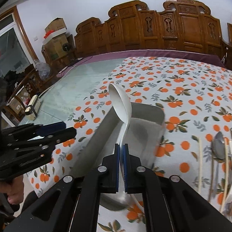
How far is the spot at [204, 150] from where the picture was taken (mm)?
165 mm.
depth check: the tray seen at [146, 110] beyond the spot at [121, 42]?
No.
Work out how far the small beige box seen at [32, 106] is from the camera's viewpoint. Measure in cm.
48.3 cm.
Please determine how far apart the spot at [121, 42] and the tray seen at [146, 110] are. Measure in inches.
51.2 in.
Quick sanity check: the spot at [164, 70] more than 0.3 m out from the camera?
Yes.
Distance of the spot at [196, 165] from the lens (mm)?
153 mm.
